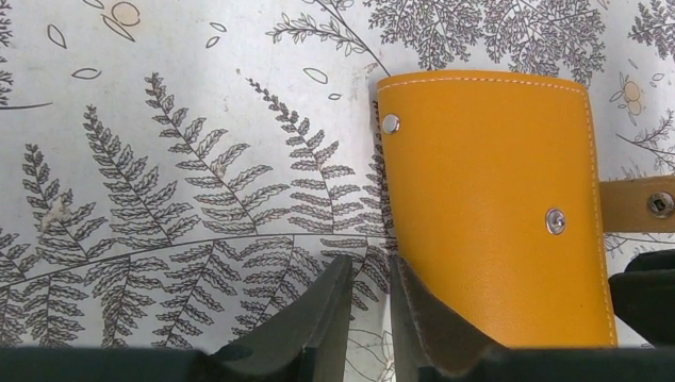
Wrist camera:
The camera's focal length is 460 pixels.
Figure out whether the point at (x=70, y=196) or the point at (x=369, y=129) is nearer the camera.
[A] the point at (x=70, y=196)
[B] the point at (x=369, y=129)
[A] the point at (x=70, y=196)
Figure out whether the point at (x=638, y=34) or the point at (x=75, y=125) is nearer the camera.
[A] the point at (x=75, y=125)
[B] the point at (x=638, y=34)
[A] the point at (x=75, y=125)
what is distance between the point at (x=369, y=129) and the point at (x=75, y=125)
[A] 4.6 centimeters
[B] 1.2 centimeters
[C] 2.4 centimeters
[D] 8.8 centimeters
[D] 8.8 centimeters
Estimate the distance between the camera and the point at (x=456, y=200).
[A] 14.4 centimeters
[B] 9.4 centimeters
[A] 14.4 centimeters
Give me the direct distance from the point at (x=70, y=196) to the point at (x=638, y=34).
[A] 24.7 centimeters
[B] 17.2 centimeters
[C] 35.4 centimeters
[D] 12.0 centimeters
[A] 24.7 centimeters
distance camera the point at (x=129, y=332)
[A] 22.3 centimeters
[B] 37.9 centimeters
[C] 13.1 centimeters
[C] 13.1 centimeters
What's the distance to the point at (x=56, y=335) from the camera position?
[A] 4.2 centimeters
[B] 7.3 centimeters
[C] 21.7 centimeters
[D] 12.6 centimeters
[D] 12.6 centimeters
